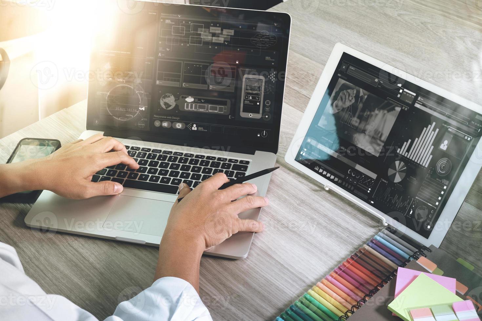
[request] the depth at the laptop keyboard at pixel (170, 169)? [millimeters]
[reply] 777 mm.
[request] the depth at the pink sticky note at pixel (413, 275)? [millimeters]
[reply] 628 mm.
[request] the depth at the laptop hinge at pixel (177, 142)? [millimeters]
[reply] 825 mm.
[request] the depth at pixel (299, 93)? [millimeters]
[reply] 889 mm.
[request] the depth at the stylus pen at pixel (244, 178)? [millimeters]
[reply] 727 mm.
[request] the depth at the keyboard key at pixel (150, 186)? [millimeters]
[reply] 755 mm.
